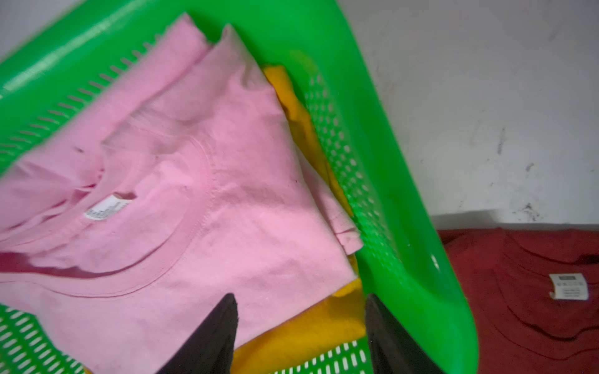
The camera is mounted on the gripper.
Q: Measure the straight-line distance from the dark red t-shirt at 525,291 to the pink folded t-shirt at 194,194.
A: Roughly 11.6 inches in a straight line.
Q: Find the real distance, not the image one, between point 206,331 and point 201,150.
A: They're about 4.2 inches apart.
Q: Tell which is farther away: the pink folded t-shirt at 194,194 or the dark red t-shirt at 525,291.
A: The dark red t-shirt.
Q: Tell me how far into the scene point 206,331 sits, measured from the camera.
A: 2.8 inches or so.
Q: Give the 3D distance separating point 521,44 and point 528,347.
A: About 9.8 inches.
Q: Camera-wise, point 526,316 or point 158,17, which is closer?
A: Point 158,17 is the nearer one.
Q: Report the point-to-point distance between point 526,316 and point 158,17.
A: approx 14.0 inches
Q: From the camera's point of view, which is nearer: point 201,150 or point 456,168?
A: Point 201,150 sits closer.
